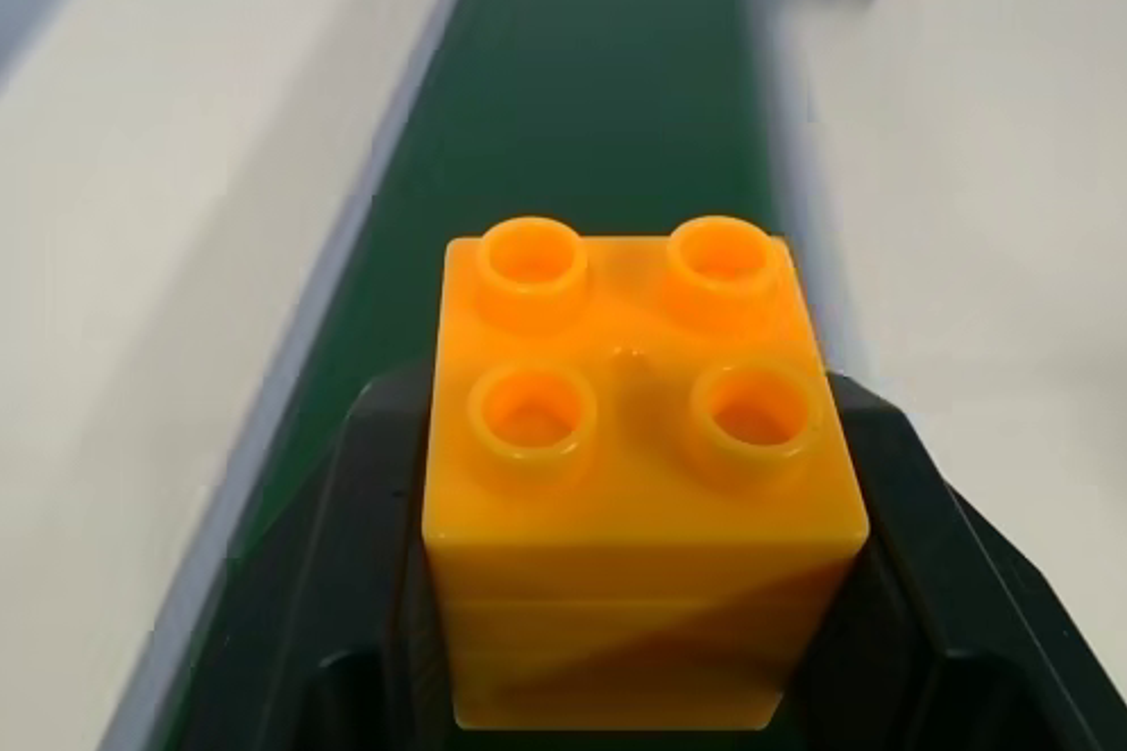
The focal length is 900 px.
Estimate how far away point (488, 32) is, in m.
0.218
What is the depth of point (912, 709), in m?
0.059
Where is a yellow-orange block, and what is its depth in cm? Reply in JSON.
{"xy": [640, 486], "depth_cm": 6.5}
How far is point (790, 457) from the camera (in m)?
0.063
